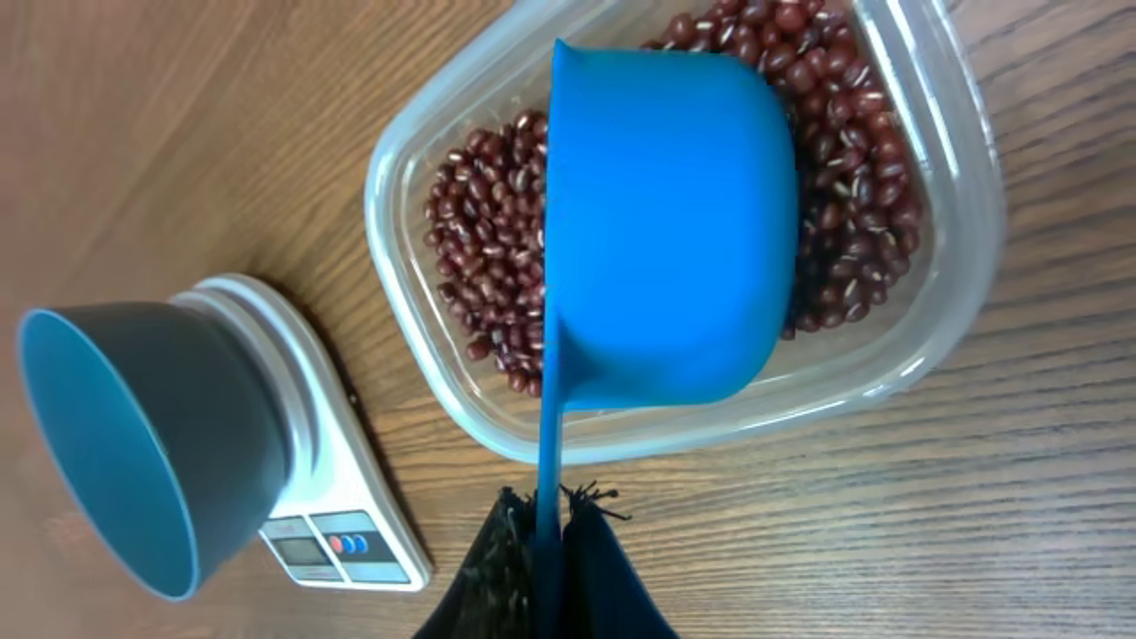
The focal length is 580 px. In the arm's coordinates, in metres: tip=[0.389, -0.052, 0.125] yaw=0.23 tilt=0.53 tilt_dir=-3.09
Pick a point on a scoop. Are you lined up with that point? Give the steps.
Scoop: pixel (666, 212)
Spot straight below the gripper: (752, 308)
Offset right in the image: about 0.005 m, after correcting for the viewing angle (in raw pixels, the point is left of the landing spot)
Offset up in the image: about 0.048 m
Image right, in the arm's axes = (cos(yaw), sin(yaw)) = (cos(0.23), sin(0.23)) = (0.974, 0.228)
Image up, in the arm's axes = (-sin(yaw), cos(yaw)) = (-0.228, 0.974)
Move = offset right * image right + offset up * image up = 0.005 * (0.974, 0.228) + 0.048 * (-0.228, 0.974) = (-0.006, 0.048) m
Target = tip + move = (0.389, -0.052) + (-0.006, 0.048) = (0.383, -0.004) m
Length of the move = sqrt((-0.006)^2 + 0.048^2) = 0.048 m
Lined up (within 0.02 m)? 0.048 >= 0.02, so no
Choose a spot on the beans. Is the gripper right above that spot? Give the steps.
Beans: pixel (480, 231)
Spot straight below the gripper: (752, 308)
Offset right in the image: about -0.072 m
Offset up in the image: about 0.030 m
Image right, in the arm's axes = (cos(yaw), sin(yaw)) = (cos(0.23), sin(0.23)) = (0.974, 0.228)
Image up, in the arm's axes = (-sin(yaw), cos(yaw)) = (-0.228, 0.974)
Move = offset right * image right + offset up * image up = -0.072 * (0.974, 0.228) + 0.030 * (-0.228, 0.974) = (-0.077, 0.013) m
Target = tip + move = (0.389, -0.052) + (-0.077, 0.013) = (0.312, -0.039) m
Length of the move = sqrt((-0.077)^2 + 0.013^2) = 0.078 m
Lined up (within 0.02 m)? 0.078 >= 0.02, so no
